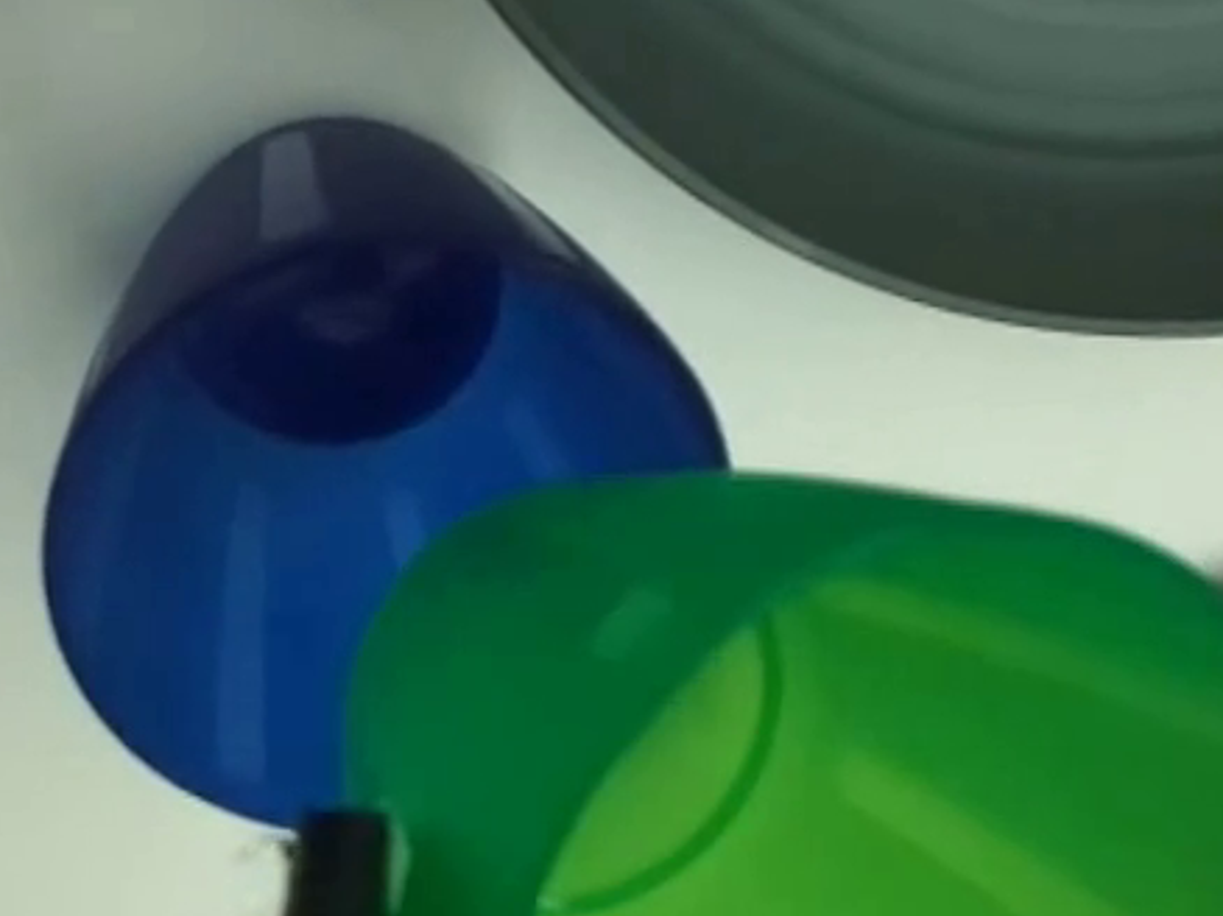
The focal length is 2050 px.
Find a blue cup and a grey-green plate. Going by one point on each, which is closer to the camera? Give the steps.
Blue cup: at (378, 364), depth ≈ 22.3 cm
Grey-green plate: at (1221, 93), depth ≈ 29.2 cm
Comparison: 22.3 < 29.2
Answer: blue cup
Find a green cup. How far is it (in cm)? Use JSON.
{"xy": [839, 763], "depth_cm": 20.3}
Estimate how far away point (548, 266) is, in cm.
21.9
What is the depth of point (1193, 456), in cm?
33.7
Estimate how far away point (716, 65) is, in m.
0.268
